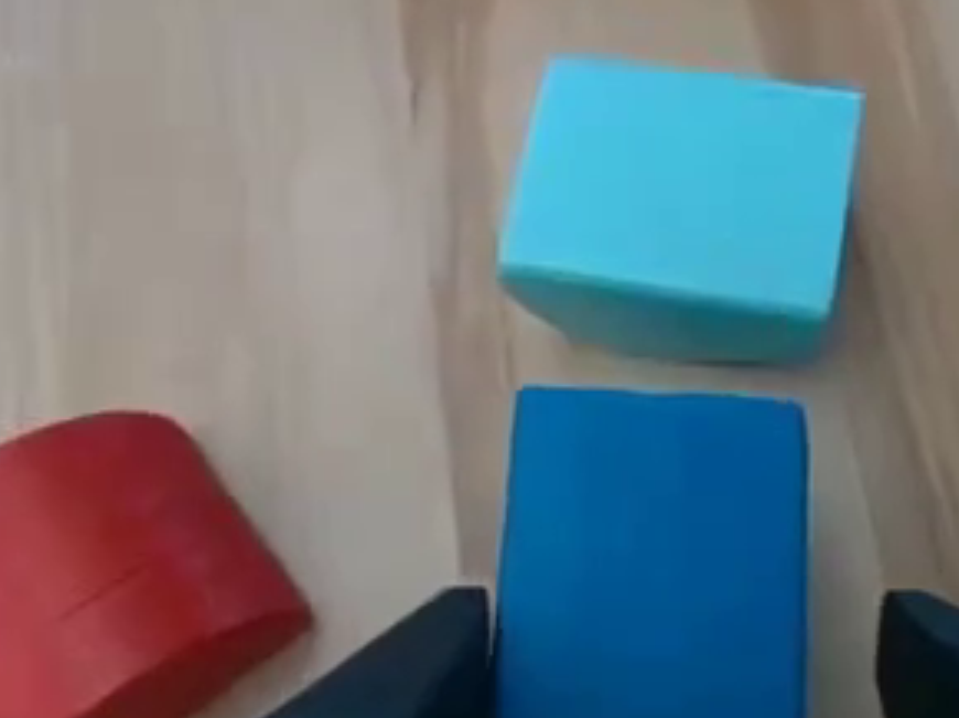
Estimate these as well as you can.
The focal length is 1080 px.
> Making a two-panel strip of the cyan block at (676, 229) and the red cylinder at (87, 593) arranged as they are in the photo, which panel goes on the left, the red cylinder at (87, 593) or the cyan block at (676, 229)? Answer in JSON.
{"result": "the red cylinder"}
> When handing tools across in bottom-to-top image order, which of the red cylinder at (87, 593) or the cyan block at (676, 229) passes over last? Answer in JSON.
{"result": "the cyan block"}
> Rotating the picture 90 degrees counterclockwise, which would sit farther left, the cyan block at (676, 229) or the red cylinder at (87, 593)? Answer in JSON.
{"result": "the cyan block"}
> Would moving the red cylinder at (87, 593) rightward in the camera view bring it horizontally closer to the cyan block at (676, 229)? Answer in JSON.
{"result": "yes"}
